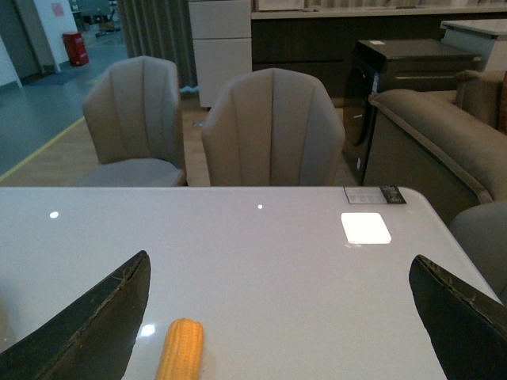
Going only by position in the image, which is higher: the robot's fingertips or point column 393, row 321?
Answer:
The robot's fingertips are higher in the image.
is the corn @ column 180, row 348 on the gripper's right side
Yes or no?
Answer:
No.
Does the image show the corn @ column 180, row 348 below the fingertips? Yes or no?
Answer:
Yes.
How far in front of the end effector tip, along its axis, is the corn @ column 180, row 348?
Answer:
The corn @ column 180, row 348: 6.4 inches.
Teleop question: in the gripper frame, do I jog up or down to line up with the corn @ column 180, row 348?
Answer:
It's down.
